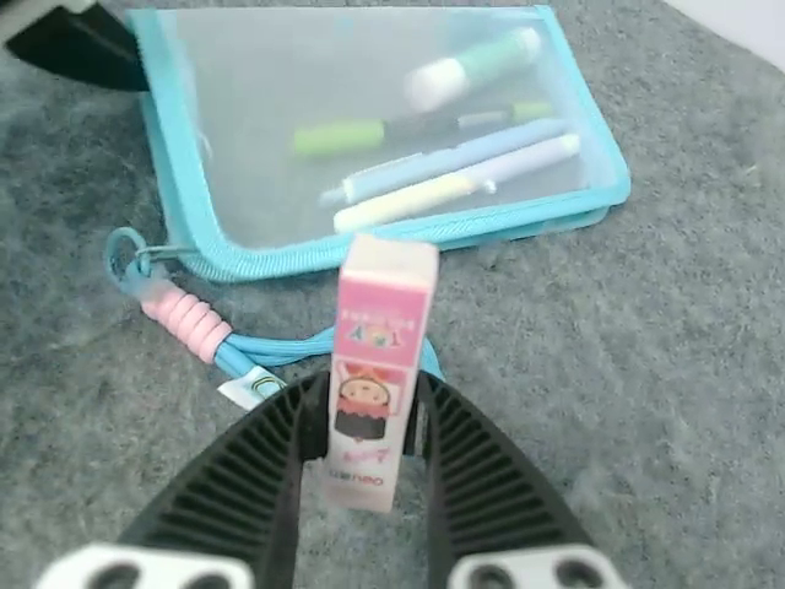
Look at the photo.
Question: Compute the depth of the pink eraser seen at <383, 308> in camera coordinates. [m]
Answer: 0.104 m

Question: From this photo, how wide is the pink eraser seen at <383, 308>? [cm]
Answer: 1.8 cm

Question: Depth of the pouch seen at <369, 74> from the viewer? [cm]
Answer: 27.6 cm

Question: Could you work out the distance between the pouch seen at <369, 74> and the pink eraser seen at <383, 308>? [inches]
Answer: 8.1 in

